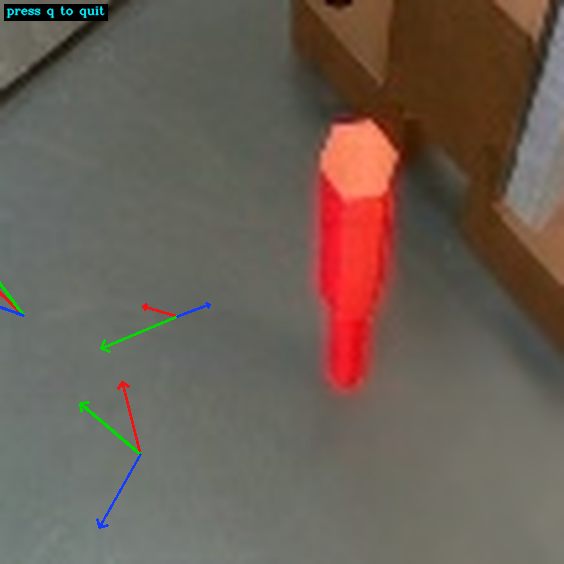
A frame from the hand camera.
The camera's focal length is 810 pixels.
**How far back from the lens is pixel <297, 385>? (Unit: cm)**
31.4

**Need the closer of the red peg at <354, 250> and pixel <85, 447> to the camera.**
red peg at <354, 250>

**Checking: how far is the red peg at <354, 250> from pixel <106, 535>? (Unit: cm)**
12.2

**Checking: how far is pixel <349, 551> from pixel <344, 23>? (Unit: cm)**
16.3

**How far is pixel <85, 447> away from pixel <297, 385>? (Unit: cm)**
8.0

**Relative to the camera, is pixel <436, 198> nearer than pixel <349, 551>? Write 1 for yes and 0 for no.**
0

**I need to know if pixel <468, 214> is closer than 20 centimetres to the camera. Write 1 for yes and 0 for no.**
0

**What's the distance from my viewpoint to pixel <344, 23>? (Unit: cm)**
34.5

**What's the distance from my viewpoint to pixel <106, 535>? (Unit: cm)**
29.5

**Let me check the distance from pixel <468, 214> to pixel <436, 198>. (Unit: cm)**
2.4

